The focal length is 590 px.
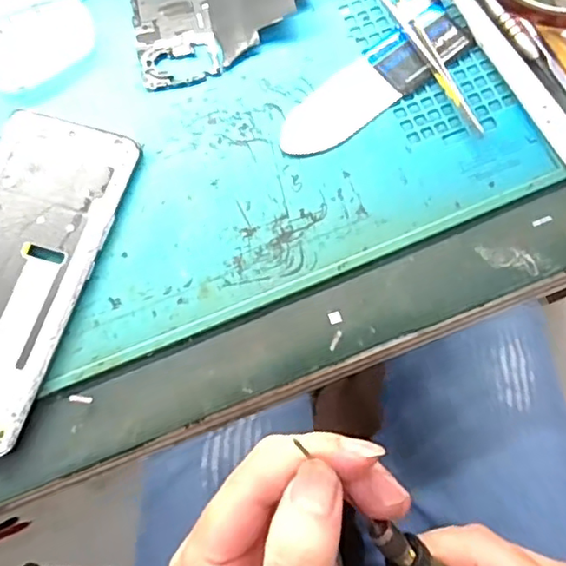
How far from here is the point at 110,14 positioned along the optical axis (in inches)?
12.55

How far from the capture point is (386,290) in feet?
0.932

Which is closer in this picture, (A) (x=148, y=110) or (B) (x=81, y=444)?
(B) (x=81, y=444)

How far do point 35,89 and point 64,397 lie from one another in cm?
16.2

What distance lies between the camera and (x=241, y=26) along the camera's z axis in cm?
31.3

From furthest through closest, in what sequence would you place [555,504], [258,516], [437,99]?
[555,504] > [437,99] > [258,516]

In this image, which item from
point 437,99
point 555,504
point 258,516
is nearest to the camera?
point 258,516

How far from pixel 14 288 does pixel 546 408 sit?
0.441 m

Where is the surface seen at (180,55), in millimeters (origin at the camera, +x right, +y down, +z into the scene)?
(-56, -125, 313)

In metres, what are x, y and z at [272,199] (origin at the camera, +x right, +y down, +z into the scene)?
(-0.005, -0.043, 0.295)

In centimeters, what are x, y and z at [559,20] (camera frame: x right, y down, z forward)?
(15.0, -14.3, 30.3)

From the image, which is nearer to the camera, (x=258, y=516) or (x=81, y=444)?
(x=258, y=516)

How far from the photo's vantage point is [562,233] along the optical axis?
287 millimetres

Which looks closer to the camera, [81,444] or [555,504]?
[81,444]

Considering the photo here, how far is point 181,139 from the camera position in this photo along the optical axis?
30.4 centimetres

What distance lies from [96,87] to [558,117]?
24.1cm

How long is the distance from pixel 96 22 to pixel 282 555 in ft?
0.919

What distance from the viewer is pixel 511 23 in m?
0.306

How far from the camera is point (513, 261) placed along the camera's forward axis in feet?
0.931

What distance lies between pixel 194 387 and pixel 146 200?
9.5cm

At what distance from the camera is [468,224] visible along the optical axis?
11.46 inches

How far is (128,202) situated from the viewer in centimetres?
29.6

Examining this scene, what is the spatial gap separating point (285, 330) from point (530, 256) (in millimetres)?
124
